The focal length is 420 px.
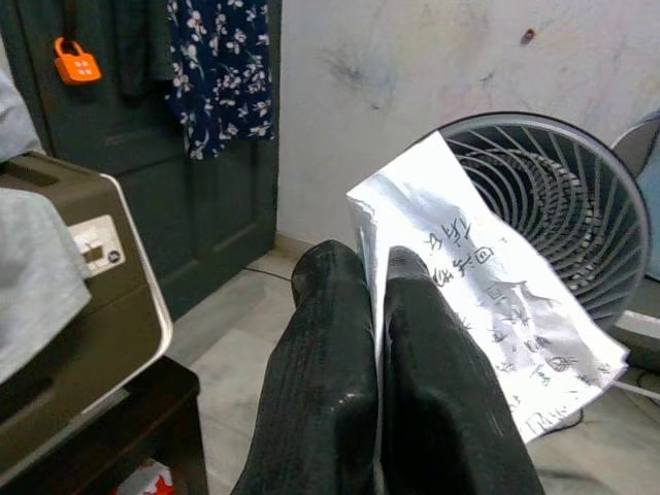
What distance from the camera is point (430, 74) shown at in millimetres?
1161

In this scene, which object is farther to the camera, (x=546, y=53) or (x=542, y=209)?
(x=546, y=53)

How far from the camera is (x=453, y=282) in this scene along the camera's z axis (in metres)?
0.109

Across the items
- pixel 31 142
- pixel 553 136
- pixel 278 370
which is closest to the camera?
pixel 278 370

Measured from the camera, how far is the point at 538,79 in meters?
1.057

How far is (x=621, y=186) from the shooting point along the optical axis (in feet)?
1.174

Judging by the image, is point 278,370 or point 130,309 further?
point 130,309

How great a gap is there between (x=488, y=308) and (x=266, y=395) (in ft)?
0.229

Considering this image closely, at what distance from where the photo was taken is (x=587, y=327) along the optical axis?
103mm

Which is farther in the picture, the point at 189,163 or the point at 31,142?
the point at 189,163

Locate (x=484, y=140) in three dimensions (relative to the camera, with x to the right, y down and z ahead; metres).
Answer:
(0.142, -0.095, 0.382)

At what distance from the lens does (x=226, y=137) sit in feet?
3.753

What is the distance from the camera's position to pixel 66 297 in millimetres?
326

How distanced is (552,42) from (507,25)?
115 millimetres

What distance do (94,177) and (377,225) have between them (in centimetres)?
40.1

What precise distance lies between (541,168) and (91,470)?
52.8 centimetres

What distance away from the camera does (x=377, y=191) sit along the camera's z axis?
0.104 m

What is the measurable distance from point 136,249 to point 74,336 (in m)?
0.101

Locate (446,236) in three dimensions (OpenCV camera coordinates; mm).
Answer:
(30, -2, 107)

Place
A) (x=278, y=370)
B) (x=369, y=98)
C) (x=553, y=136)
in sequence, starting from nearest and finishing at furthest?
(x=278, y=370), (x=553, y=136), (x=369, y=98)

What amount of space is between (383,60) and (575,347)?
1230mm

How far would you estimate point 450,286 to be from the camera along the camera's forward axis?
10.9 cm

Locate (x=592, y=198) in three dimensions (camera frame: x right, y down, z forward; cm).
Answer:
(23.3, -4.1, 36.7)
